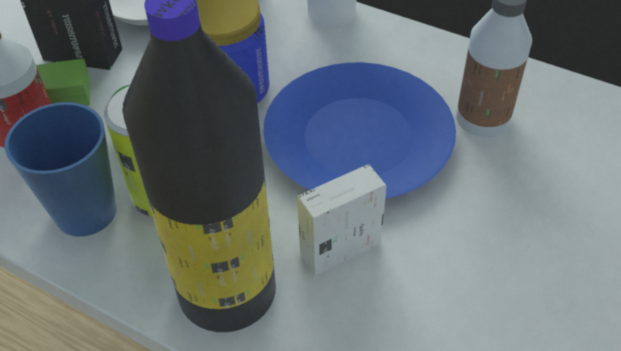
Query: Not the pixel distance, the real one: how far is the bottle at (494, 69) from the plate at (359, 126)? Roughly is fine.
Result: About 15 centimeters
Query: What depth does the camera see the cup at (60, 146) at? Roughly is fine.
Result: About 69 centimeters
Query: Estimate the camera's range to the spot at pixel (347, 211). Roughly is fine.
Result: About 62 centimeters
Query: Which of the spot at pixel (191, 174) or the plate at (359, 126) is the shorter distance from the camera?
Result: The spot at pixel (191, 174)
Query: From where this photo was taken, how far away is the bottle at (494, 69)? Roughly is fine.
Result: About 71 centimeters
